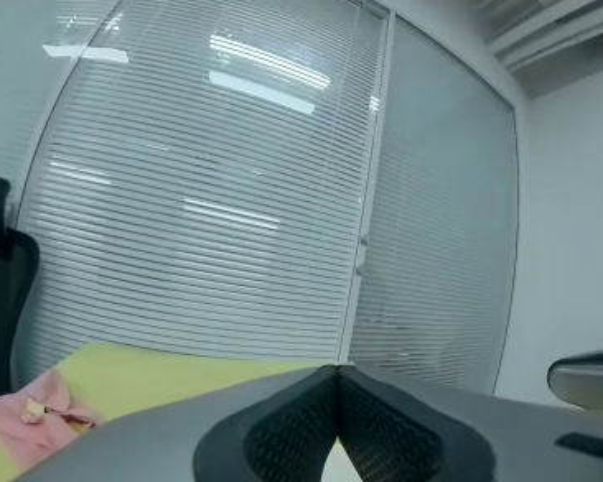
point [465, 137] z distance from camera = 104.0 centimetres
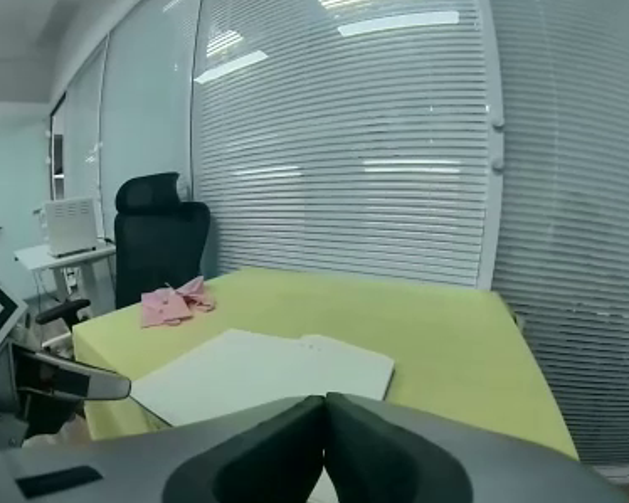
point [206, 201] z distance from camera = 97.5 centimetres
